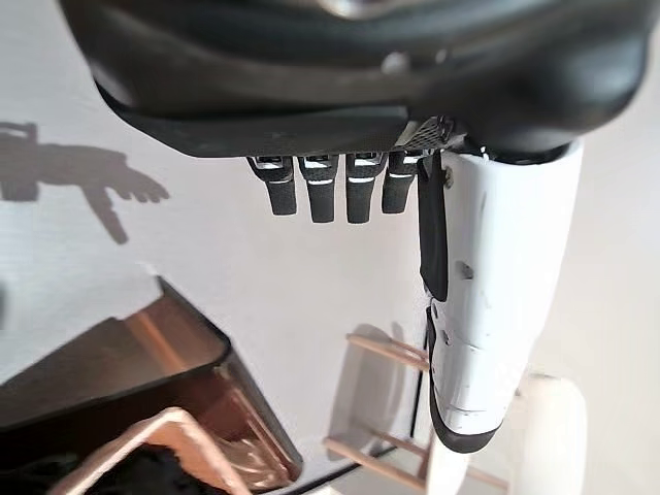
Of the spot at pixel (363, 386) and the spot at pixel (305, 245), is the latter farther from the camera? (yes/no)
No
Find the depth of the spot at pixel (375, 306). Use millimetres. Leave out the unit.
1247
Say the depth of the spot at pixel (324, 234). Use millimetres. Leave out the unit.
979
The spot at pixel (392, 307) — depth? Use millimetres. Leave out the unit.
1357
Report the depth value at the spot at pixel (221, 366). Use millimetres. Leave out the unit.
363
